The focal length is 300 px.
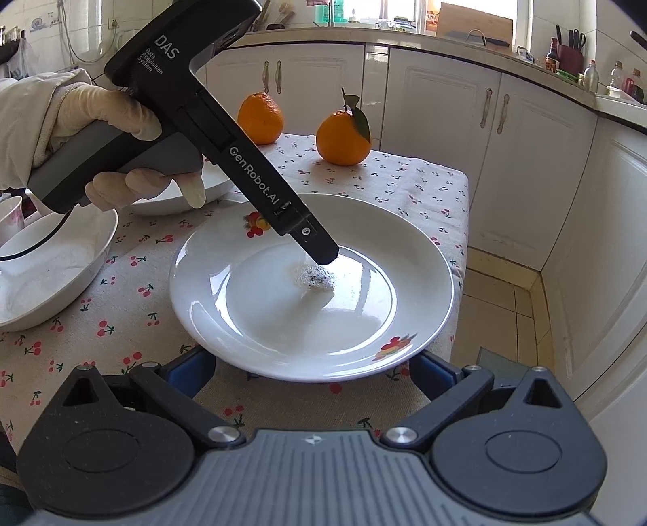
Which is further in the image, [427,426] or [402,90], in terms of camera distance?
[402,90]

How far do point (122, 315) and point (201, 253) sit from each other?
7.5cm

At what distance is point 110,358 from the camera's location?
156 millimetres

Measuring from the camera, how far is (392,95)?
874 millimetres

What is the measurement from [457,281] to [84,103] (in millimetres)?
291

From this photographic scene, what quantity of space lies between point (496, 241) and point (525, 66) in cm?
66.6

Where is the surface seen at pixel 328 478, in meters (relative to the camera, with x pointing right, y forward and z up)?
(0.003, 0.043, -0.034)

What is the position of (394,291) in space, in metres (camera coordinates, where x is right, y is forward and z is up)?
(0.051, 0.187, -0.009)

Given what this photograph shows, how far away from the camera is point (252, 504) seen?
0.038m

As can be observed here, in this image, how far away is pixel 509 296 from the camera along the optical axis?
99.9 centimetres

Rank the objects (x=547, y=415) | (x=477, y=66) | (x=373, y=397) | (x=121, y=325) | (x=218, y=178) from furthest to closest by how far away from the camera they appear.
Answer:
1. (x=477, y=66)
2. (x=218, y=178)
3. (x=121, y=325)
4. (x=373, y=397)
5. (x=547, y=415)

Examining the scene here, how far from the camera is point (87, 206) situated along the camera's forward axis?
0.808 ft

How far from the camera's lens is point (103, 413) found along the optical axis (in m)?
0.053

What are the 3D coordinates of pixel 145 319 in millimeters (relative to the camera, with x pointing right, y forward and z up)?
(-115, 183, -28)

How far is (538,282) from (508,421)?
1239 millimetres

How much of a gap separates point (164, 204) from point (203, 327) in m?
0.173

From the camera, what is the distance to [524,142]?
0.739 m

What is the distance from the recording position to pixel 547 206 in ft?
2.676

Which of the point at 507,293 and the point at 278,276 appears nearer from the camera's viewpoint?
the point at 278,276

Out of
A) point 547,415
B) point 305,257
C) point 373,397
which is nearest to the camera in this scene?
point 547,415

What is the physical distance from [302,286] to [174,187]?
239mm

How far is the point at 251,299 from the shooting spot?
0.191 m

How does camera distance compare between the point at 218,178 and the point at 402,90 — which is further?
the point at 402,90
